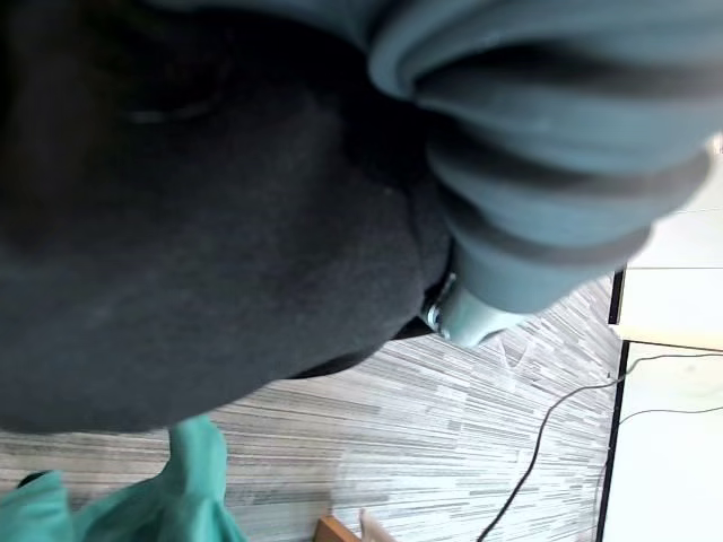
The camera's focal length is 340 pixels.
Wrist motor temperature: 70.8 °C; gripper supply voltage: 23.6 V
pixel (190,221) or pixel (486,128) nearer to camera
pixel (486,128)

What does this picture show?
It is a close, slightly blurry view of a dark fabric-like shape and a grey-blue ribbed part, with a streaky grey surface, some teal cloth-like material and thin cables beyond them.

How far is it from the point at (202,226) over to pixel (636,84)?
around 96 mm

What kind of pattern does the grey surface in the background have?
It has thin streaks in shades of grey and white, like wood grain.

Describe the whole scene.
A large dark grey shape and a ribbed grey-blue part fill much of the upper and left side of the view. Behind them is a grey and white streaked surface, with teal cloth-like material and a bit of an orange-brown object at the bottom. On the right, thin dark cables run towards white panels with dark edges.

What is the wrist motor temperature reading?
The wrist motor temperature is 70.8 °C.

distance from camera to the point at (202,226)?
around 92 mm

